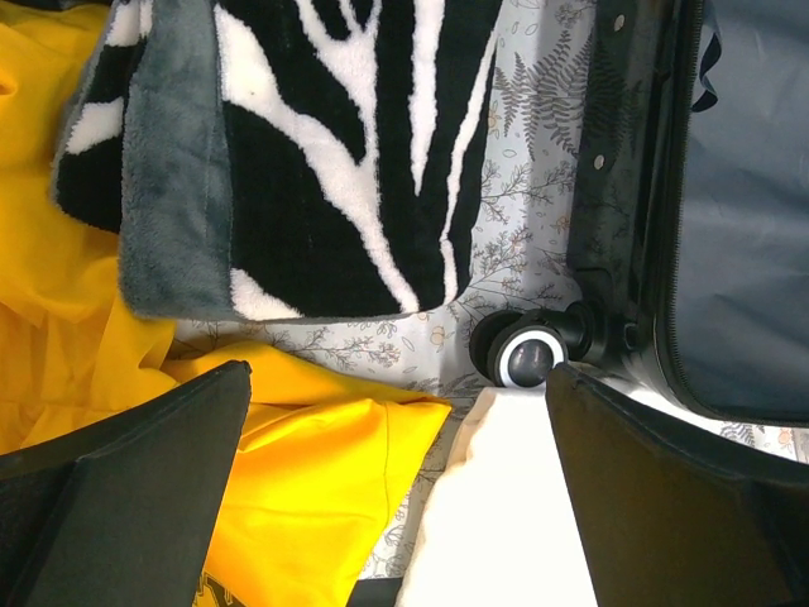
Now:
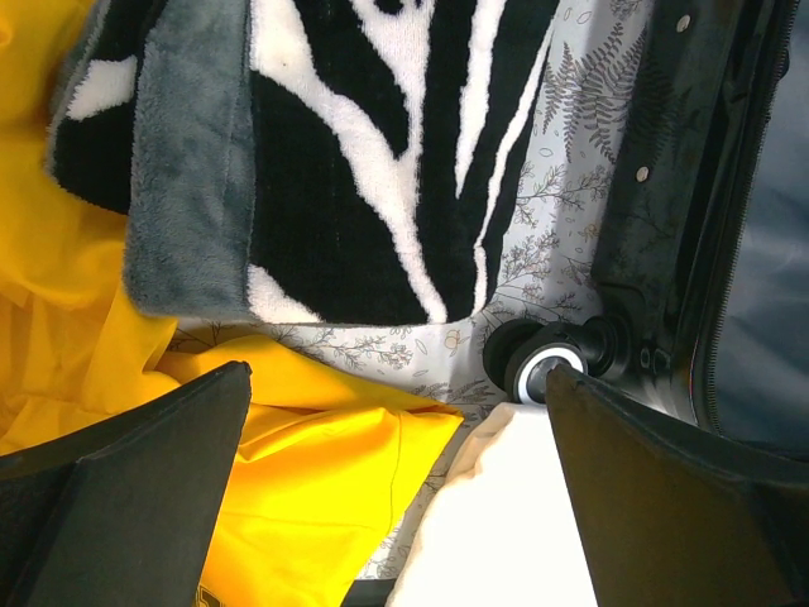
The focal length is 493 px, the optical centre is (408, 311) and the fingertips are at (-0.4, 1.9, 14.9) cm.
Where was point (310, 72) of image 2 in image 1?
[276, 97]
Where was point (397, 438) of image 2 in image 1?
[385, 425]
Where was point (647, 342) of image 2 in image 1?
[618, 317]
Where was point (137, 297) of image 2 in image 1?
[131, 301]
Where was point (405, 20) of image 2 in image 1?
[353, 44]
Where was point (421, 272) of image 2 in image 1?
[390, 265]
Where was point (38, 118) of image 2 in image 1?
[45, 157]
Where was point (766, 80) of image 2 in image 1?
[686, 58]
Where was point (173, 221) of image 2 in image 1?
[161, 234]
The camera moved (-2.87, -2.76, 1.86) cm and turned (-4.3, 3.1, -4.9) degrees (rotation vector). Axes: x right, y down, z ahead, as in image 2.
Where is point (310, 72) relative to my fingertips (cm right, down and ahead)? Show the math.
Match in image 1: (276, 97)
Lens distortion: small
With the camera's turn undone = (276, 97) rotated by (4.3, -3.1, 4.9) degrees = (263, 35)
Parallax in x = 263 - 310 = -47 px
Pixels from centre = 263 - 408 = -145 px
Depth = (focal length * move right - pixels from centre * move ahead) / parallax = (493 * (-2.87) - (-145) * 1.86) / (-47) = (-1414.91 - (-269.7)) / (-47) = -1145.21 / (-47) = 24.4 cm
Right of the camera = (x - centre x) * depth / focal length = (310 - 408) * 24.4 / 493 = -4.9 cm
Down from the camera = (y - centre y) * depth / focal length = (72 - 311) * 24.4 / 493 = -11.8 cm
From the fingertips = (right, down, depth) - fingertips = (-4.9, -11.8, 24.4) - (-0.4, 1.9, 14.9) = (-4.5, -13.7, 9.5) cm
Between the fingers? no
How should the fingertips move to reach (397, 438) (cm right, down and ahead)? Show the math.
Match in image 1: (385, 425)
Lens distortion: small
With the camera's turn undone = (385, 425) rotated by (4.3, -3.1, 4.9) degrees = (351, 384)
Parallax in y = 384 - 438 = -54 px
Pixels from centre = 384 - 311 = 73 px
Depth = (focal length * move down - pixels from centre * move ahead) / parallax = (493 * (-2.76) - 73 * 1.86) / (-54) = (-1360.68 - 135.78) / (-54) = -1496.46 / (-54) = 27.7 cm
Right of the camera = (x - centre x) * depth / focal length = (397 - 408) * 27.7 / 493 = -0.6 cm
Down from the camera = (y - centre y) * depth / focal length = (438 - 311) * 27.7 / 493 = 7.1 cm
From the fingertips = (right, down, depth) - fingertips = (-0.6, 7.1, 27.7) - (-0.4, 1.9, 14.9) = (-0.2, 5.2, 12.8) cm
Between the fingers? no
